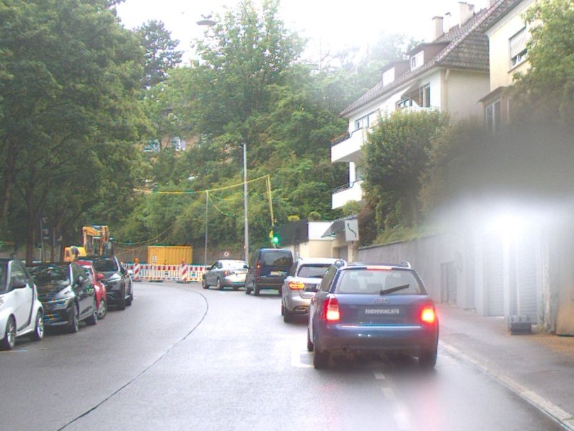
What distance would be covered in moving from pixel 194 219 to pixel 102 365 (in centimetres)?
5899

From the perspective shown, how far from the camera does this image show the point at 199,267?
65.5 meters

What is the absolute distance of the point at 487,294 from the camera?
25.8 m

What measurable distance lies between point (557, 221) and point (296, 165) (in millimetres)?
49843

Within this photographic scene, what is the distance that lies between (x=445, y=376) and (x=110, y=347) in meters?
7.07

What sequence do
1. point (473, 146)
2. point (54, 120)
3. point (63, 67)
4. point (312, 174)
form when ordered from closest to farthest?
point (63, 67), point (54, 120), point (473, 146), point (312, 174)

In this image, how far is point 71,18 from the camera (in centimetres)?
2117

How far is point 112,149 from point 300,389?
22549 millimetres

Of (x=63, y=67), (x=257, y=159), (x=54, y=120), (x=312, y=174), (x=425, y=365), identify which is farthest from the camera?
(x=257, y=159)

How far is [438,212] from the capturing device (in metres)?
36.0

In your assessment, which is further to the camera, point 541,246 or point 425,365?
point 541,246

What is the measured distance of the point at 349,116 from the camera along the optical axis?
6401 centimetres

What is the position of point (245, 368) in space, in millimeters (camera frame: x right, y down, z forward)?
(-562, 2005, 14206)

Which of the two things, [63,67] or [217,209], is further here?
[217,209]

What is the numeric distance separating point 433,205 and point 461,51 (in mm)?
18760

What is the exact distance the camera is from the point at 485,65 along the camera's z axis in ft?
172

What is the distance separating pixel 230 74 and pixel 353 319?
2731 inches

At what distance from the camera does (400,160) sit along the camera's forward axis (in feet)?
131

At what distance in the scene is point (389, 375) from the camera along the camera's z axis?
13.4 meters

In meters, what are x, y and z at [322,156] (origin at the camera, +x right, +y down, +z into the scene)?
(2.47, -3.84, 71.18)

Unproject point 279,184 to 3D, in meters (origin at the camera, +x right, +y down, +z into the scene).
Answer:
(-0.50, -2.00, 70.00)

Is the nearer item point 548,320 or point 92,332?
point 548,320

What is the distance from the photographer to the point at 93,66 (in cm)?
2189
